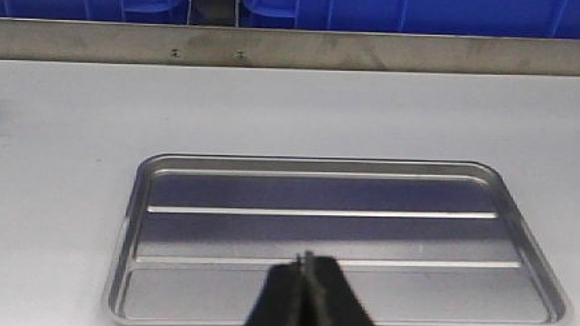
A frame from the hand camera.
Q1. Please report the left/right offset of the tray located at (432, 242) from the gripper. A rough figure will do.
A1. It comes to 8 cm right.

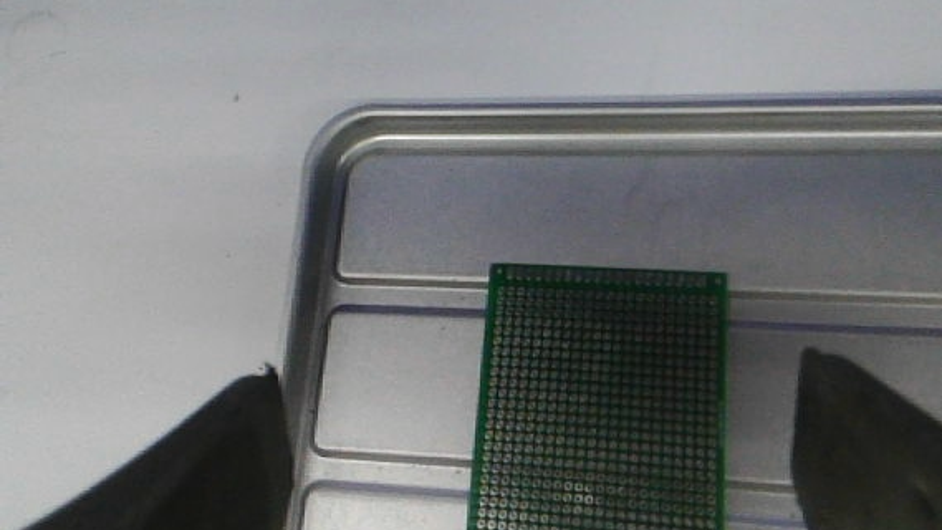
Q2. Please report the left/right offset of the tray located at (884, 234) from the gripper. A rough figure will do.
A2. It comes to 8 cm right.

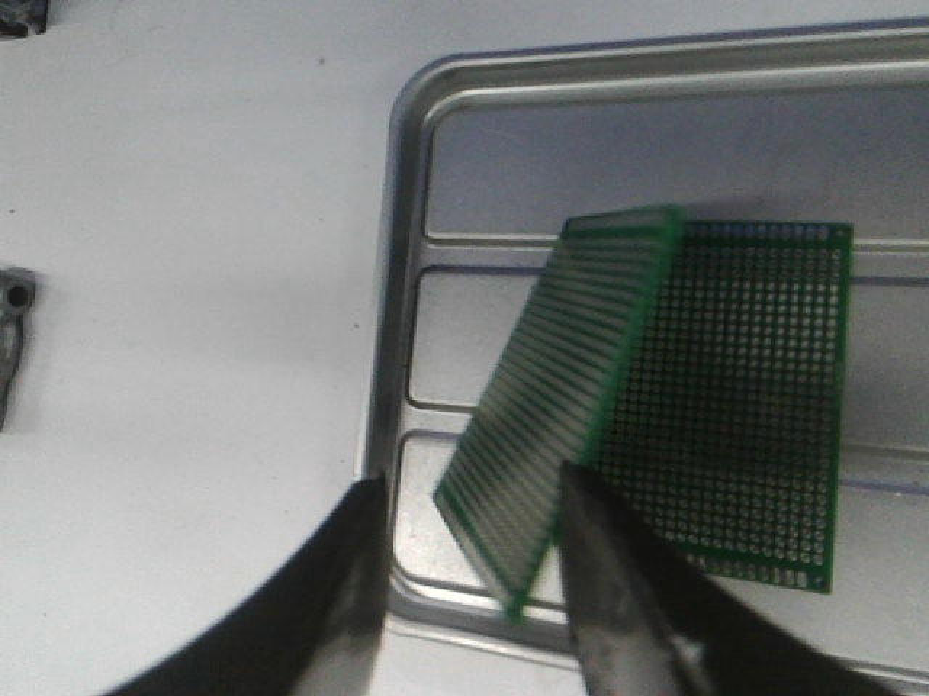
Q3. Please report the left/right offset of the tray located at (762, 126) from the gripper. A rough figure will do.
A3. It comes to 7 cm right.

